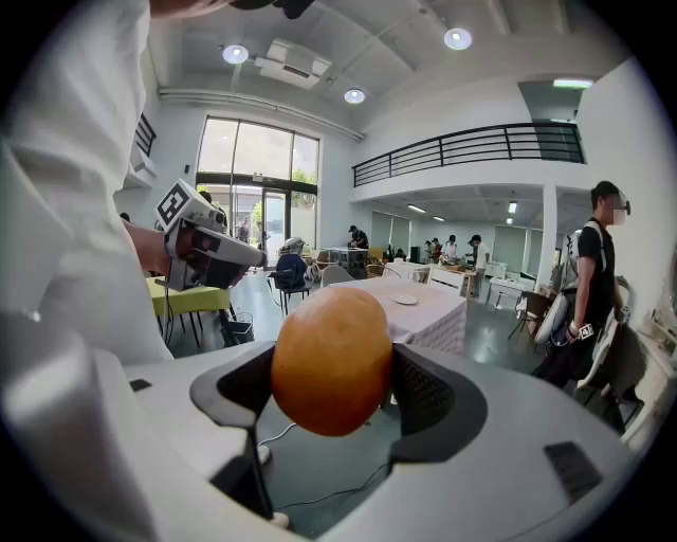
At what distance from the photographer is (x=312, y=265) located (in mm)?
3970

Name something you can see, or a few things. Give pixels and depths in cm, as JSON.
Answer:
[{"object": "food", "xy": [331, 360], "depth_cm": 7.9}]

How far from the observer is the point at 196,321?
1696mm

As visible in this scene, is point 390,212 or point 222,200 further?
point 390,212

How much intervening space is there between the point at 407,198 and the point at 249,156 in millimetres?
4943

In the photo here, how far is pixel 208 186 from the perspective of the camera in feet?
10.60

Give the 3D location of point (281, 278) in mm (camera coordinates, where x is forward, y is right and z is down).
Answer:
(2006, -720, 122)

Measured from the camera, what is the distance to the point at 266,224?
14.051 feet

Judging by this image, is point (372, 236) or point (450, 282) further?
point (372, 236)

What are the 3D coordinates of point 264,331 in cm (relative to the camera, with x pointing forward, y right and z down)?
(176.4, -87.4, 75.3)

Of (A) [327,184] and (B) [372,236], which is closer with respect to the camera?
(A) [327,184]

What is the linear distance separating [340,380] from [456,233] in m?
7.10

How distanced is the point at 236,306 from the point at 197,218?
2.66 metres

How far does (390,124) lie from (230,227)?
5.52 metres

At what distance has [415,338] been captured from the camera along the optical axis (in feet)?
1.87

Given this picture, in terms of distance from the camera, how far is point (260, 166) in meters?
3.81

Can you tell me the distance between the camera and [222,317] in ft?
3.40

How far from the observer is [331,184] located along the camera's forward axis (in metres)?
4.86
